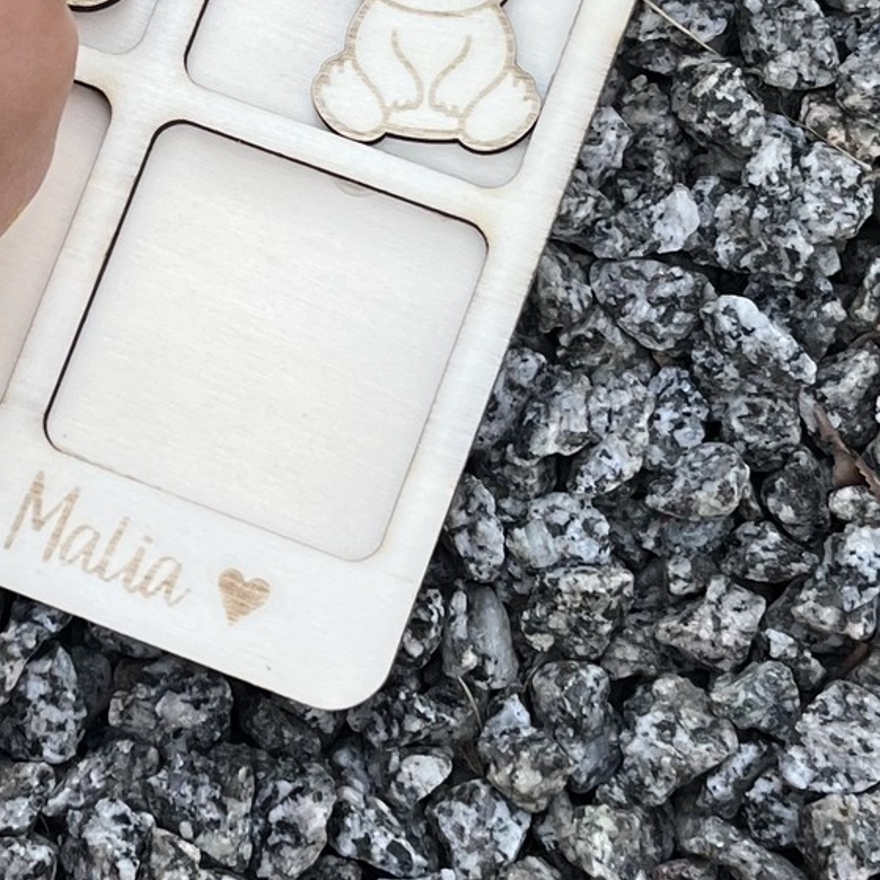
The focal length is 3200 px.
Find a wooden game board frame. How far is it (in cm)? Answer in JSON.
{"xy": [142, 91], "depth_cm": 39.4}
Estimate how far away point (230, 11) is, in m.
0.398
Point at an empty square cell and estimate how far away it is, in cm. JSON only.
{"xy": [267, 340], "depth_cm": 39.2}
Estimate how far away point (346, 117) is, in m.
0.392
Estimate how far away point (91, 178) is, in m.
0.393
